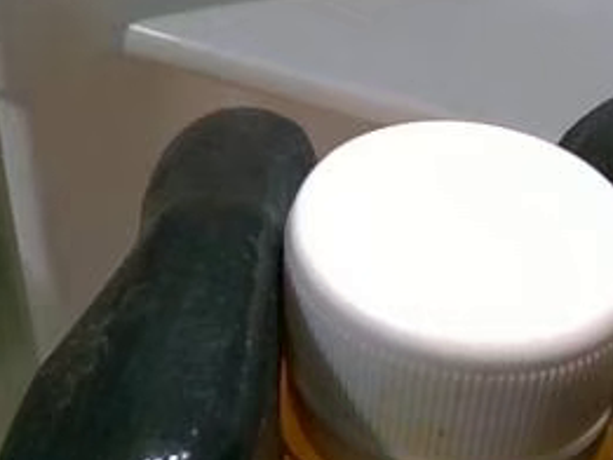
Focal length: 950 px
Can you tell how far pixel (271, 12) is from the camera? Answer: Approx. 21.4cm.
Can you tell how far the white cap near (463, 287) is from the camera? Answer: Approx. 6.7cm.
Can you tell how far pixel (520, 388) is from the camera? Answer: Approx. 6.5cm.
